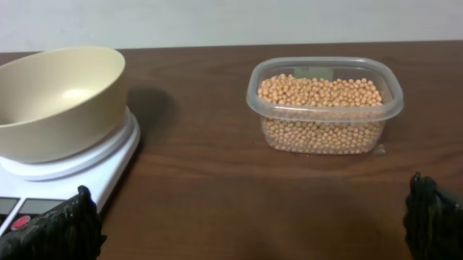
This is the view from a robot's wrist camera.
Is the scale seen at (14,191) inside 0.1 metres of the manipulator's finger tips? Return JSON. -> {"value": false}
Is the bowl seen at (40,107) inside 0.68 metres of the manipulator's finger tips? Return JSON. -> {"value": true}
